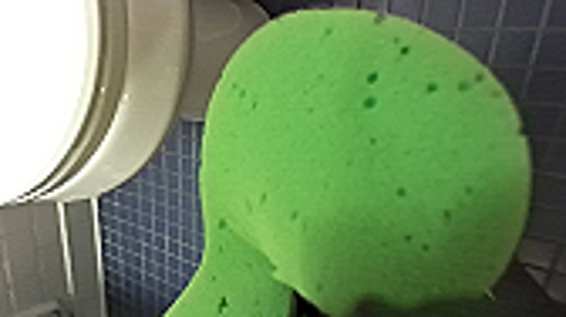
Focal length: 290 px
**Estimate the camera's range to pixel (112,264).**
40.3 inches

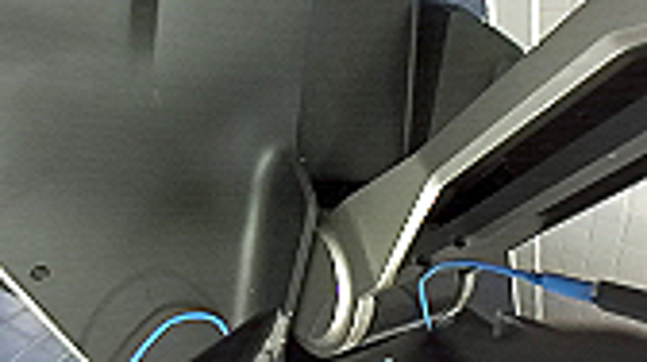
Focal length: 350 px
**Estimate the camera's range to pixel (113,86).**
8.7 inches

